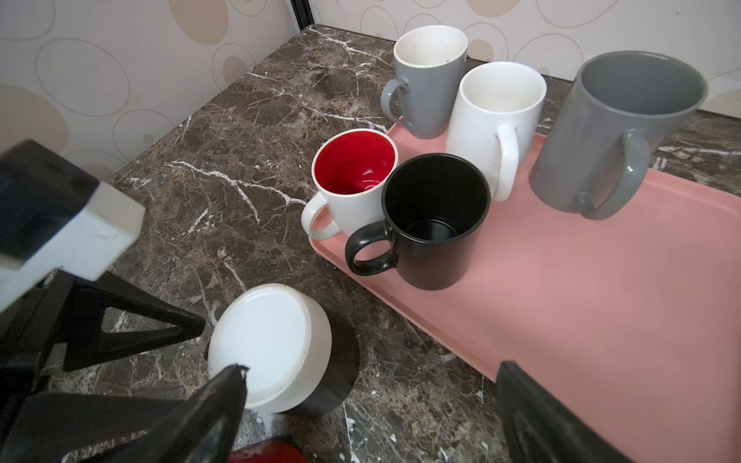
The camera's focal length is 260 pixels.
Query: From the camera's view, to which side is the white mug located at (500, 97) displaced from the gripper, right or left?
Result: right
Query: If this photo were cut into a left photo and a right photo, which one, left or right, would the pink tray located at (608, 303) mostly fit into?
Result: right
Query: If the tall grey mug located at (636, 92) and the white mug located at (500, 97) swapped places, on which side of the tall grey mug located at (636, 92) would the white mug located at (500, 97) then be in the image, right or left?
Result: right
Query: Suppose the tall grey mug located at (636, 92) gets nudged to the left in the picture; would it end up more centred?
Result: yes
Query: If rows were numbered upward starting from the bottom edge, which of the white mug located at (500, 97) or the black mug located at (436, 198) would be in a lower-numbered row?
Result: the black mug
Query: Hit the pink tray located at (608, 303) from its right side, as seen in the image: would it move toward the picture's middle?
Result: yes
